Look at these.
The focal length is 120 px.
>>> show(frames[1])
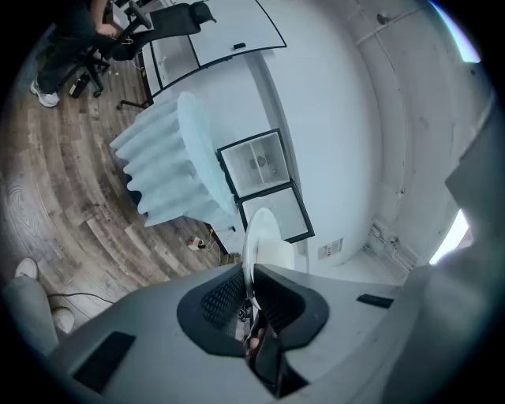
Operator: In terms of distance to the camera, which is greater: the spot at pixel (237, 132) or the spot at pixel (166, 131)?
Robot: the spot at pixel (237, 132)
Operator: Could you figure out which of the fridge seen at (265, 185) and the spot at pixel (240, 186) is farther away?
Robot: the spot at pixel (240, 186)
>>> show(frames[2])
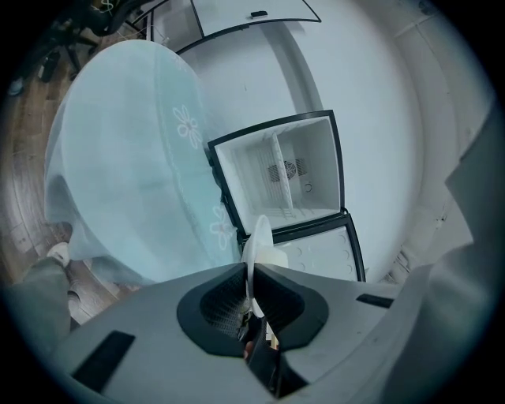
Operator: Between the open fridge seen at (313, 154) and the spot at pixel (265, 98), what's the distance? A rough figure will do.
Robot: 0.66m
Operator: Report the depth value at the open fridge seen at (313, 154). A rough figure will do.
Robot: 0.51m
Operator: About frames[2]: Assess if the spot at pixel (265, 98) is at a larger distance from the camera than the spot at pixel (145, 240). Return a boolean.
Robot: true
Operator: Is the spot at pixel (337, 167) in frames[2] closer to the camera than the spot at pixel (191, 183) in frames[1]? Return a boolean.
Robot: true
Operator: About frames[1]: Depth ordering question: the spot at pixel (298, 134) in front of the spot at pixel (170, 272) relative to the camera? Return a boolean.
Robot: false
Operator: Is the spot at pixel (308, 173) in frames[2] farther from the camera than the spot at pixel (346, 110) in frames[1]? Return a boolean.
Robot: false
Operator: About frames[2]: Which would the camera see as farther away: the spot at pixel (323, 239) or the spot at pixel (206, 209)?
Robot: the spot at pixel (323, 239)
